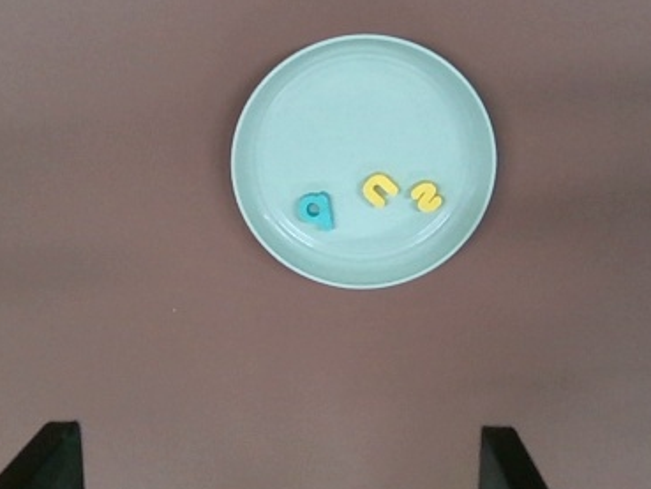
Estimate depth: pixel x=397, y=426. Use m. around 0.632 m
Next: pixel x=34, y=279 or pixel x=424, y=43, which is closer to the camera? pixel x=424, y=43
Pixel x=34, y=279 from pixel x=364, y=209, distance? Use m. around 0.284 m
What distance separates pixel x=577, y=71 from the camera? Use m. around 0.502 m
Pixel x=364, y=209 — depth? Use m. around 0.546 m
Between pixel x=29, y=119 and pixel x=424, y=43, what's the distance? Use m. around 0.309 m
